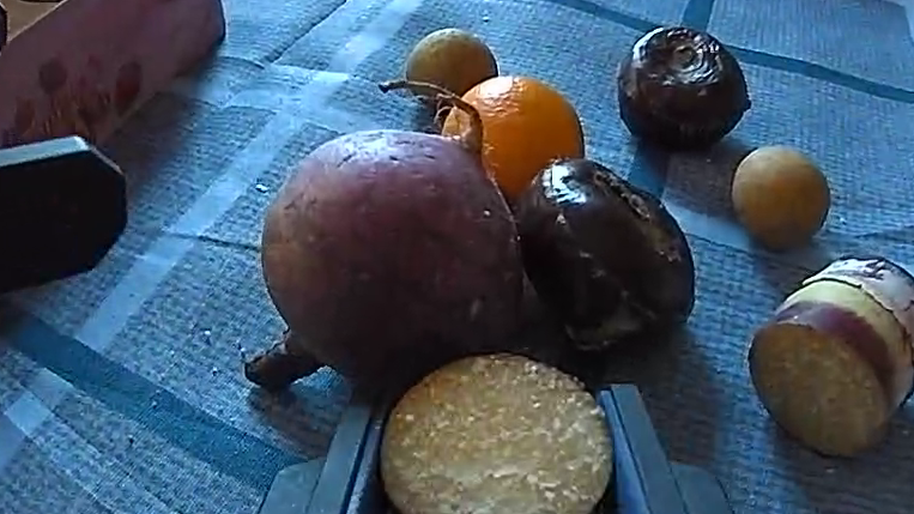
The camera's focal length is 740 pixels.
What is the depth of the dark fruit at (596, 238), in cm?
15.3
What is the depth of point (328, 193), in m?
0.125
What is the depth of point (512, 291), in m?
0.132
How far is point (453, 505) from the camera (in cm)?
9.8
